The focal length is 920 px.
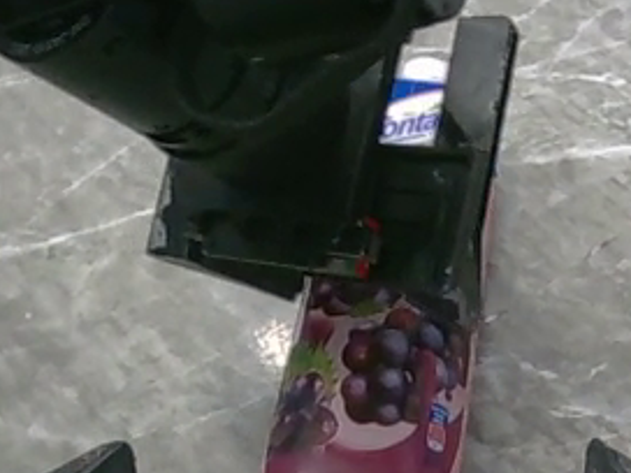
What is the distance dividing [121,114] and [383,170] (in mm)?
96

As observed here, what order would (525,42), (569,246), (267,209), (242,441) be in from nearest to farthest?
1. (267,209)
2. (242,441)
3. (569,246)
4. (525,42)

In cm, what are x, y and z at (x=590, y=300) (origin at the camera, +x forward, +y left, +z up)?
(44.8, -13.7, -3.2)

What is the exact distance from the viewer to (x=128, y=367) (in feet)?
1.53

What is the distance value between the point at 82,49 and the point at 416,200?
12.3 cm

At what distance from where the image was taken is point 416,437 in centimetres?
34.8

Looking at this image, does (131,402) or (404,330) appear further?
(131,402)

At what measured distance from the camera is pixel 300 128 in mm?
299

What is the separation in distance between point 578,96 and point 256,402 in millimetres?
255

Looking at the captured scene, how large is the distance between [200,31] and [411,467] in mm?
181

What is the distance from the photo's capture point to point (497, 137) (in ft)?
1.05

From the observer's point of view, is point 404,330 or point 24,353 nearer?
point 404,330

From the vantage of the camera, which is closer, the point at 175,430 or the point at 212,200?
the point at 212,200

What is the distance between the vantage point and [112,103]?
0.842ft

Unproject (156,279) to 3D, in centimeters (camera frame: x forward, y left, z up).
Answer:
(49.4, 8.4, -2.4)

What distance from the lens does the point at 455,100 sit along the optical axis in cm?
32.1

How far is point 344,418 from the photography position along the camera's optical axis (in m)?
0.35

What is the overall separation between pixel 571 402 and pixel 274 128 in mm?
220

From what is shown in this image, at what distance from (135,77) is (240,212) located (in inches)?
3.47

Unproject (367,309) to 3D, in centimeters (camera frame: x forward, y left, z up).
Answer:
(38.0, -2.2, -3.1)

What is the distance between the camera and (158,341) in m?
0.47

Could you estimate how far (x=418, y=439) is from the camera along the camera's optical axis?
348 mm

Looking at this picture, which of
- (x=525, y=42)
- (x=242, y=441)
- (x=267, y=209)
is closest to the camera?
(x=267, y=209)
